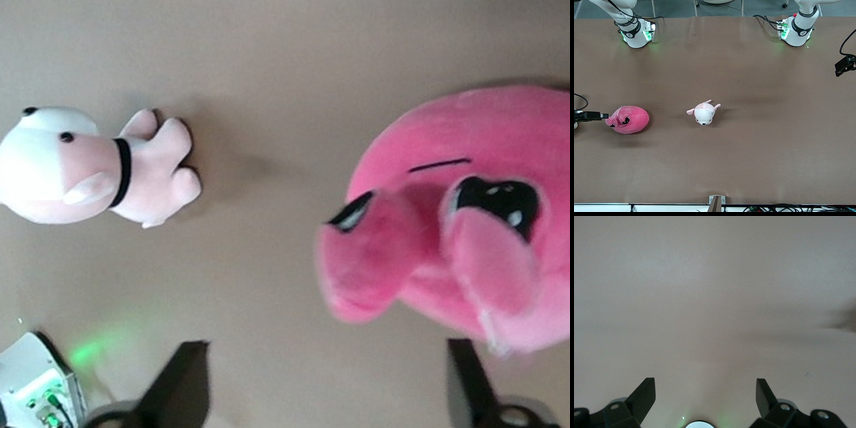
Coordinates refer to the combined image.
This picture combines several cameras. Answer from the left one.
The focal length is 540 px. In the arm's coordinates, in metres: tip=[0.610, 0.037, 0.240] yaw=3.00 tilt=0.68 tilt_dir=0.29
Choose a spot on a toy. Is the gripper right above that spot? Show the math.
Toy: pixel (526, 218)
Where the gripper would land: (445, 251)
Error right in the picture ≈ 0.025 m
Error up in the picture ≈ 0.013 m
Picture right, in the arm's axes = (cos(yaw), sin(yaw)) = (cos(3.00), sin(3.00)) = (-0.990, 0.141)
Picture up, in the arm's axes = (-sin(yaw), cos(yaw)) = (-0.141, -0.990)
Move = error right × picture right + error up × picture up = 0.025 × (-0.990, 0.141) + 0.013 × (-0.141, -0.990) = (-0.027, -0.009) m
Target = tip + move = (0.610, 0.037) + (-0.027, -0.009) = (0.583, 0.028) m
Length of the move = √((-0.027)² + (-0.009)²) = 0.028 m
Lined up (within 0.02 m)? 0.028 ≥ 0.02, so no
